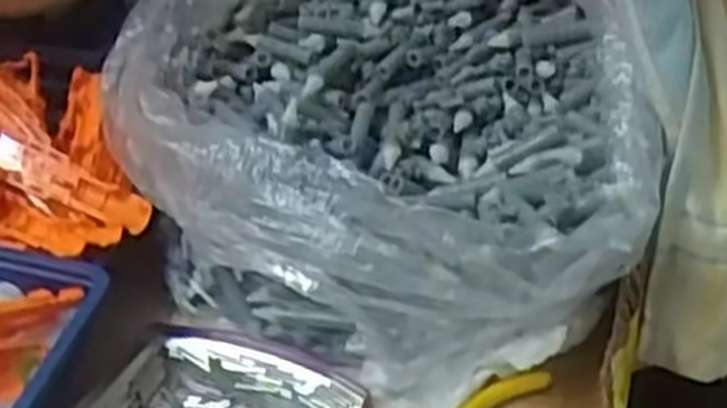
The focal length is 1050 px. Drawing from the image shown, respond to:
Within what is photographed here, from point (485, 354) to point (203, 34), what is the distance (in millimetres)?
262

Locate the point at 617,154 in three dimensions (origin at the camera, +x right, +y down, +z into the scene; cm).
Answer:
(11.5, -2.2, 46.7)

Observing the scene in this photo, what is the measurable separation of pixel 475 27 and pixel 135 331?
0.800 feet

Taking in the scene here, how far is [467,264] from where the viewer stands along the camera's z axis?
45.3cm

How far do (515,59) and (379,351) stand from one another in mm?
184

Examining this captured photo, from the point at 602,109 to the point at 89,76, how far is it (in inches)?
10.97

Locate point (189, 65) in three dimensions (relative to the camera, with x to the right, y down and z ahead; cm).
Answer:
(-9.8, -7.8, 60.1)

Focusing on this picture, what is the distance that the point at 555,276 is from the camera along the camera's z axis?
44.8 cm

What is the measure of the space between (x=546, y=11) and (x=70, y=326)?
0.300 m

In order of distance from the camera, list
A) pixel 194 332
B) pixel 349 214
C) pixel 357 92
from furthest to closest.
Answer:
pixel 357 92 > pixel 194 332 > pixel 349 214

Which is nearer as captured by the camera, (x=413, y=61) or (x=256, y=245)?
(x=256, y=245)

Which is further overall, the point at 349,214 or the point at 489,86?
the point at 489,86

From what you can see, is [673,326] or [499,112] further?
[499,112]

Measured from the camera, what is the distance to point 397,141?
1.770 feet

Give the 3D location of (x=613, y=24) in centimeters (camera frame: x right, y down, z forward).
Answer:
(11.9, -8.6, 49.4)

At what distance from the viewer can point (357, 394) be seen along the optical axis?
469 mm

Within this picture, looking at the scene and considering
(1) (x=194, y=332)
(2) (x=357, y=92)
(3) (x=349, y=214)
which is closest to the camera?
(3) (x=349, y=214)

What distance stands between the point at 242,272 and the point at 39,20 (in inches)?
9.15

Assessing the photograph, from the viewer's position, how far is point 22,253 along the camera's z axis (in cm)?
49.6

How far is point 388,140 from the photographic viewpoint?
0.542 metres

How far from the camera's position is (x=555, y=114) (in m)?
0.539

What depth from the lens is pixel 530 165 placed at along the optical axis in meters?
0.511

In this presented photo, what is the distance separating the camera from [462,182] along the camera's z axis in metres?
0.529
